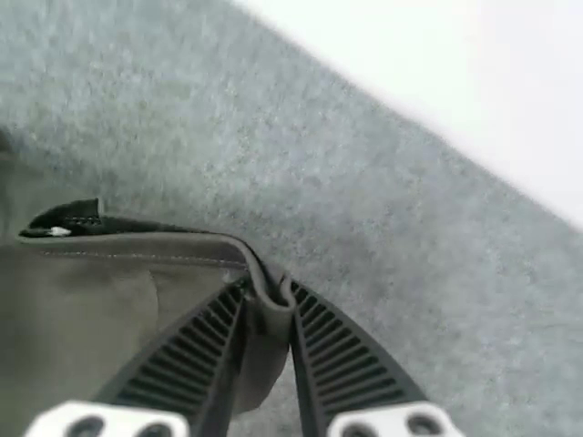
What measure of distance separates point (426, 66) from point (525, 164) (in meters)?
0.13

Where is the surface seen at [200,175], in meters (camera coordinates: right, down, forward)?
(-0.071, -0.031, 0.292)

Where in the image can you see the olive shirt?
(101, 301)

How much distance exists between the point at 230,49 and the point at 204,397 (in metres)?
0.29

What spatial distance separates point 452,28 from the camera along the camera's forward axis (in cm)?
27.7

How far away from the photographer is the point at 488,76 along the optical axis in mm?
297

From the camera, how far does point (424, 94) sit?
33.3 centimetres

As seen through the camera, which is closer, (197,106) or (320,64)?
(197,106)

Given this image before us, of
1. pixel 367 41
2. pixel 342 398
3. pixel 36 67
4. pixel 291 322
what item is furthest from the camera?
pixel 367 41

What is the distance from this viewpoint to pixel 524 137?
0.33 m

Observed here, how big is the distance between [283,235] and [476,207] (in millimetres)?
180

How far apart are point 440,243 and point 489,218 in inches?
2.32

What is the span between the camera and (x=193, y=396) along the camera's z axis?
83 millimetres

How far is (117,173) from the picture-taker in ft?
0.90

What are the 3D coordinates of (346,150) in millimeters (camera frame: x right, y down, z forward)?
(37, -56, 333)

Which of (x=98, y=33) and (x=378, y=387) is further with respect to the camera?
(x=98, y=33)

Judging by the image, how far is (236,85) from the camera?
0.31 m

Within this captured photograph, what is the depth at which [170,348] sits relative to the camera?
0.307ft
